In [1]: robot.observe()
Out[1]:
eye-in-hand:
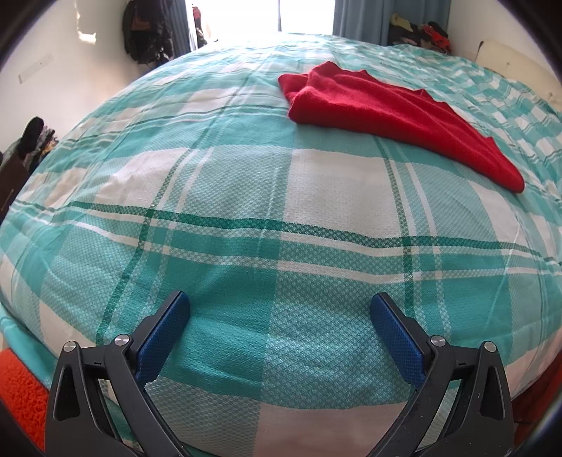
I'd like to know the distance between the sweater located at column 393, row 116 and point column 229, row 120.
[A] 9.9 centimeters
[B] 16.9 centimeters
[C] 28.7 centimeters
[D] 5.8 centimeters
[B]
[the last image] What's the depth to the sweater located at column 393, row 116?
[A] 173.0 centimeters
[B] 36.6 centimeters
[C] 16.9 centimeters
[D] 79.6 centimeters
[C]
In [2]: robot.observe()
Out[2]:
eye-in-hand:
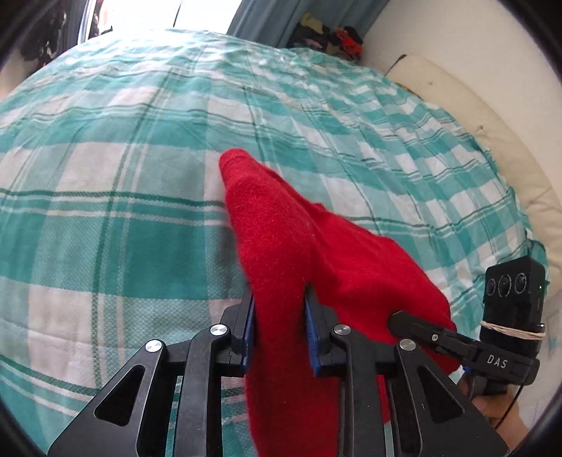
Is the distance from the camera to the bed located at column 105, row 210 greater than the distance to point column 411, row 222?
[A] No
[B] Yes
[A]
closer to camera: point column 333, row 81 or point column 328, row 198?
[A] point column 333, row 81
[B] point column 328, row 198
[B]
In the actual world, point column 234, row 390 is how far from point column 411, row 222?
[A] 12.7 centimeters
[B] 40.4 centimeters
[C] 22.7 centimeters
[B]
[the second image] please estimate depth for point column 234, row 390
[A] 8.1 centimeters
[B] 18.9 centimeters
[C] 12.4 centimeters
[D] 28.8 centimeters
[C]
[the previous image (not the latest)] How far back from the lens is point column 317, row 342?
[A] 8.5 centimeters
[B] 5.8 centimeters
[A]
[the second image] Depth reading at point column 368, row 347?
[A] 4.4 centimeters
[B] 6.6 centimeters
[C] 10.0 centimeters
[B]
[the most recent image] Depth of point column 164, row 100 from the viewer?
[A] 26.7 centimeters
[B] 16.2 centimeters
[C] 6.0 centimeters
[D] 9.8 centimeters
[A]
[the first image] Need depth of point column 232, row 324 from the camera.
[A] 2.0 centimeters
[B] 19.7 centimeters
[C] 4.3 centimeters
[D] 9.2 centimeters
[D]
